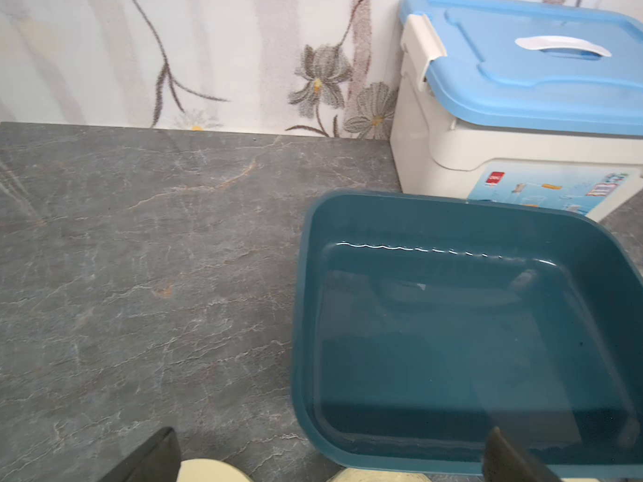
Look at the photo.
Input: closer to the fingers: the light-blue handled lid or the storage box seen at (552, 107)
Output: The storage box
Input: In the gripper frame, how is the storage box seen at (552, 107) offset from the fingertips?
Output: 0.194 m to the right; 0.083 m up; 0.238 m forward
